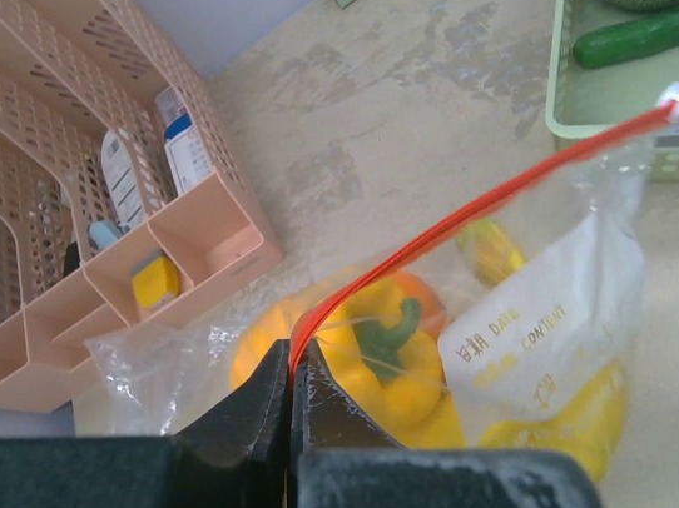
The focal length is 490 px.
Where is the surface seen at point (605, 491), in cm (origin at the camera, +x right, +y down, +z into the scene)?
(17.4, 15.5, 31.8)

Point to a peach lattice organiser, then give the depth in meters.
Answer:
(29,111), 0.534 meters

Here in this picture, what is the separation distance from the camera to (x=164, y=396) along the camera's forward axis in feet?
1.35

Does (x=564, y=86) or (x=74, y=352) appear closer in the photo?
(x=564, y=86)

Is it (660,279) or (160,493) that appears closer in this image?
(160,493)

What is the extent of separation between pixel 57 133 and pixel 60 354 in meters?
0.27

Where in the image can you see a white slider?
(678,99)

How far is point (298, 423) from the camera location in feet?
0.28

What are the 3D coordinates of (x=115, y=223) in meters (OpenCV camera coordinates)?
(-0.260, -0.036, 0.558)

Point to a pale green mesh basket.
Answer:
(561, 74)

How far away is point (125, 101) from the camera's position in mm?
579

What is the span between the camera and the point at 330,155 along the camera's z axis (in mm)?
511

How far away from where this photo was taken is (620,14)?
438 millimetres

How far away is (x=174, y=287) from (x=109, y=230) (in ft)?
0.33

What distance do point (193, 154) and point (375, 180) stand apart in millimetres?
204

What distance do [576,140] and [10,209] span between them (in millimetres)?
569

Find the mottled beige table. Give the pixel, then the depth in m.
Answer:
[417, 111], 0.491 m

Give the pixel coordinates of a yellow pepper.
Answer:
(399, 368)

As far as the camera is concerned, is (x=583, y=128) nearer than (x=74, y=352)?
Yes

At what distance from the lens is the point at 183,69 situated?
57.5 cm

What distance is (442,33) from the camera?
0.52 metres

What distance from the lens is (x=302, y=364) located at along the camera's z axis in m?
0.12

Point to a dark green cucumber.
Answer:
(649, 34)
